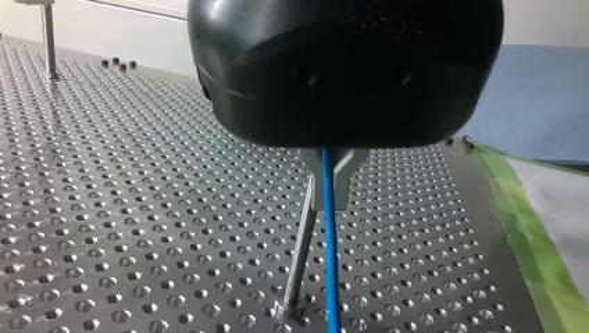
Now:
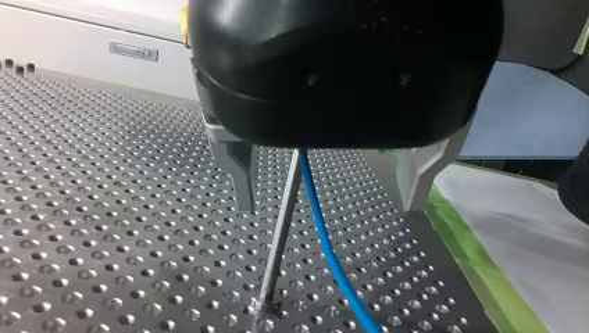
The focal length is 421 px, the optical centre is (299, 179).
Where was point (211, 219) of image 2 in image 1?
[258, 216]
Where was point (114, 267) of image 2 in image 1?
[154, 256]
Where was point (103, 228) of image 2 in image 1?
[155, 218]
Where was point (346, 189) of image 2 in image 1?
[413, 192]
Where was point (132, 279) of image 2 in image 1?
[166, 270]
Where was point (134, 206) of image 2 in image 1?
[189, 198]
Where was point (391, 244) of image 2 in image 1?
[450, 258]
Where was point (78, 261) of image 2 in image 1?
[123, 248]
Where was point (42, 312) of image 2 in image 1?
[78, 294]
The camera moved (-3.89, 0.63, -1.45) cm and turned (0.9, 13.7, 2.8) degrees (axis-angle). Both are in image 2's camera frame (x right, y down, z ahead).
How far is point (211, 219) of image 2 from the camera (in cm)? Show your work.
Same point in image 1: (258, 216)
Lens distortion: small
Without the rotation = (258, 216) rotated by (-0.9, -13.7, -2.8) degrees = (154, 230)
Disparity in x = 154 − 211 = -57 px
Pixels from centre = 154 − 299 = -145 px
Depth = (focal length × move right − pixels from centre × move ahead) ÷ disparity = (421 × (-3.89) − (-145) × (-1.45)) ÷ (-57) = (-1637.69 − 210.25) ÷ (-57) = -1847.94 ÷ (-57) = 32.4 cm
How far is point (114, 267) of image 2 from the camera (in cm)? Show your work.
Same point in image 1: (154, 256)
Lens distortion: small
Without the rotation = (154, 256) rotated by (-0.9, -13.7, -2.8) degrees = (33, 283)
Disparity in x = 33 − 114 = -81 px
Pixels from centre = 33 − 299 = -266 px
Depth = (focal length × move right − pixels from centre × move ahead) ÷ disparity = (421 × (-3.89) − (-266) × (-1.45)) ÷ (-81) = (-1637.69 − 385.7) ÷ (-81) = -2023.39 ÷ (-81) = 25.0 cm
